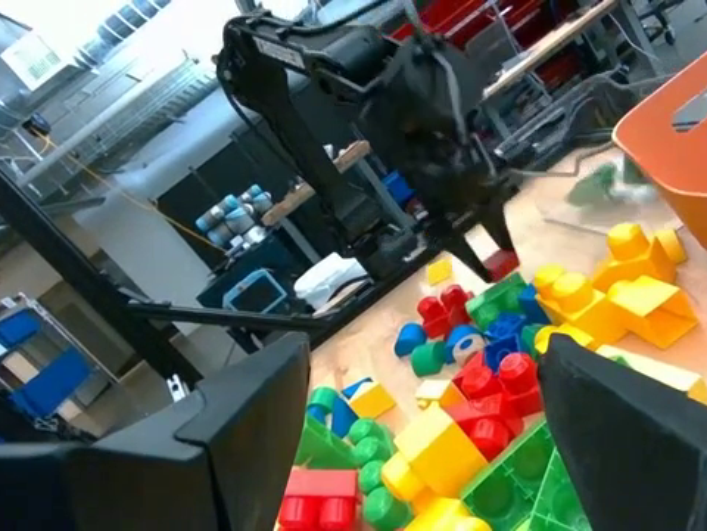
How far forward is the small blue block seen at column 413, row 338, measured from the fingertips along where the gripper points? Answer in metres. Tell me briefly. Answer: About 0.39 meters along the axis.
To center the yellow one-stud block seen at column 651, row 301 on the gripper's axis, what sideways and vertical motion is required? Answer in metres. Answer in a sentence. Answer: Move the gripper 0.17 meters to the right and 0.08 meters down.
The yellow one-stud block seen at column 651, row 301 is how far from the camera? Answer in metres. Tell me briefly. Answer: Estimated at 0.32 meters.
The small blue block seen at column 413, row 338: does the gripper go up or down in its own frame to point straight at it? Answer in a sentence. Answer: In the tool frame, the vertical direction toward the small blue block seen at column 413, row 338 is down.
